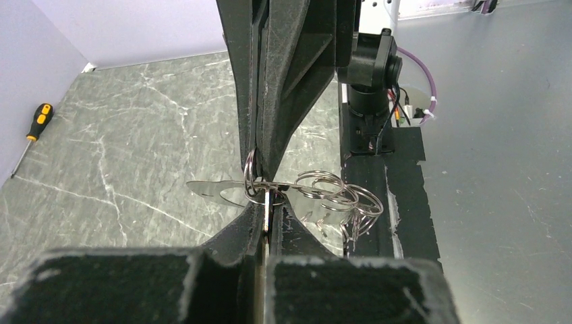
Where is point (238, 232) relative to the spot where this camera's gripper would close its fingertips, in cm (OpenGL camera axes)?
(-0.9, -0.4, 5.7)

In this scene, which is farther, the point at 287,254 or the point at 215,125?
the point at 215,125

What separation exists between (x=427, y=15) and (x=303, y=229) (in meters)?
0.703

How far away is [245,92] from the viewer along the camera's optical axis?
122 mm

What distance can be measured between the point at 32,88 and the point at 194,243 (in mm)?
597

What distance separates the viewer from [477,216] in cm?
38.1

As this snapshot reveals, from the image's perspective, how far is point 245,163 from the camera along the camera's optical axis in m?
0.130

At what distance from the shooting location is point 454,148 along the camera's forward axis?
44.0cm

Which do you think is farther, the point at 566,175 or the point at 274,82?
the point at 566,175

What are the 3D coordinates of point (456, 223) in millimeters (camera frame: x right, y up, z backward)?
(226, -78, -382)

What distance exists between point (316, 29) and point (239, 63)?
0.048 meters

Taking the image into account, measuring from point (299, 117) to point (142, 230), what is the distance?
430 mm

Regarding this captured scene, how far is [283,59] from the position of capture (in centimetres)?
11.6

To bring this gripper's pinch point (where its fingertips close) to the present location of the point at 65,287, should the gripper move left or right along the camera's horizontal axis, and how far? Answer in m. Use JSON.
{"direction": "left", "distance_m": 0.018}

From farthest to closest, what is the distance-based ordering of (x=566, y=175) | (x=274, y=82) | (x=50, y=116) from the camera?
(x=50, y=116) → (x=566, y=175) → (x=274, y=82)

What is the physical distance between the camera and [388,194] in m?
0.423

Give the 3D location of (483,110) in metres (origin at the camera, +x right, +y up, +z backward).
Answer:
(0.321, 0.087, -0.468)

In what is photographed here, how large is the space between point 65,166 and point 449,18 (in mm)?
862

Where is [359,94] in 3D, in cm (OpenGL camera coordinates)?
(11.7, 11.0, -45.9)

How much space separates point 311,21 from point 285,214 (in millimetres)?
94

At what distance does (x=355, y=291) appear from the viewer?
31mm

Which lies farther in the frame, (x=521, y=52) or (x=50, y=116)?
(x=50, y=116)

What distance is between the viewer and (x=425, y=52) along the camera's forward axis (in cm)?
56.5

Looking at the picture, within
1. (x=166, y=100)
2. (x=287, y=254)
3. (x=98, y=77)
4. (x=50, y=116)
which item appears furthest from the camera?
(x=98, y=77)

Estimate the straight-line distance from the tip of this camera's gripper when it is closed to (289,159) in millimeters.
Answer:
348

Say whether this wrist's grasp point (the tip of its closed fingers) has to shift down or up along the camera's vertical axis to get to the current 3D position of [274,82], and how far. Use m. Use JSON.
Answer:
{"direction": "up", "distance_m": 0.050}

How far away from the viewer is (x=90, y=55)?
809 mm
